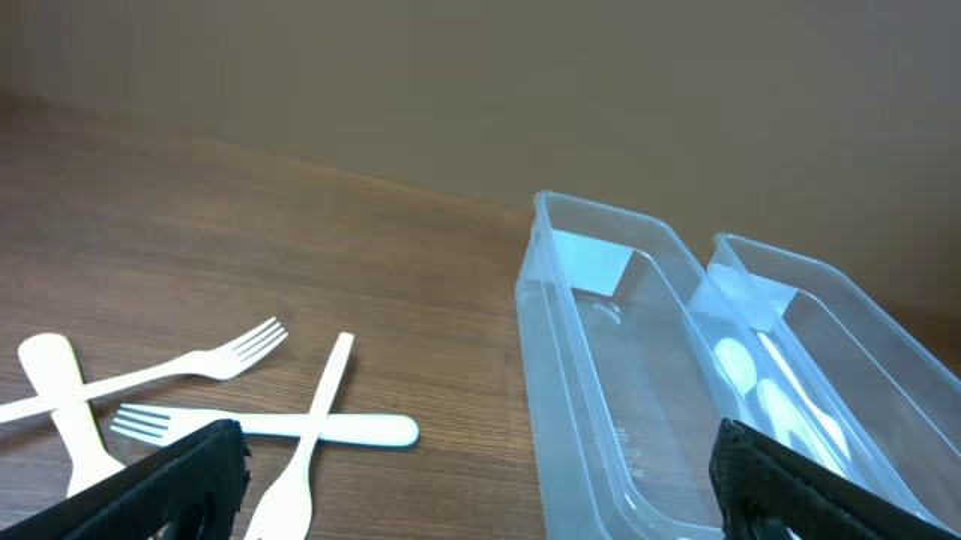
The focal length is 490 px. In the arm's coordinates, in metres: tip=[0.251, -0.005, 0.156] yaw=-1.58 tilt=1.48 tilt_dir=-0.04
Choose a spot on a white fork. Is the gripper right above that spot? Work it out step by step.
White fork: pixel (221, 362)
Where the gripper would land: below the picture
Error right in the picture ≈ -0.122 m
Error up in the picture ≈ 0.165 m
Picture right, in the arm's axes = (cos(yaw), sin(yaw)) = (cos(-1.58), sin(-1.58)) = (-0.009, -1.000)
Picture up, in the arm's axes = (-sin(yaw), cos(yaw)) = (1.000, -0.009)
Move = error right · picture right + error up · picture up = -0.122 · (-0.009, -1.000) + 0.165 · (1.000, -0.009) = (0.166, 0.121) m
Target = tip + move = (0.251, -0.005) + (0.166, 0.121) = (0.417, 0.116) m
Distance to move = √(0.166² + 0.121²) = 0.205 m
Lined up (within 0.02 m)? 0.205 ≥ 0.02, so no
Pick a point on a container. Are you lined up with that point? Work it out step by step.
Container: pixel (649, 362)
Where the gripper would land: below the picture
Error right in the picture ≈ 0.200 m
Error up in the picture ≈ 0.260 m
Picture right, in the arm's axes = (cos(yaw), sin(yaw)) = (cos(-1.58), sin(-1.58)) = (-0.009, -1.000)
Picture up, in the arm's axes = (-sin(yaw), cos(yaw)) = (1.000, -0.009)
Move = error right · picture right + error up · picture up = 0.200 · (-0.009, -1.000) + 0.260 · (1.000, -0.009) = (0.258, -0.202) m
Target = tip + move = (0.251, -0.005) + (0.258, -0.202) = (0.509, -0.207) m
Distance to move = √(0.258² + (-0.202)²) = 0.328 m
Lined up (within 0.02 m)? 0.328 ≥ 0.02, so no
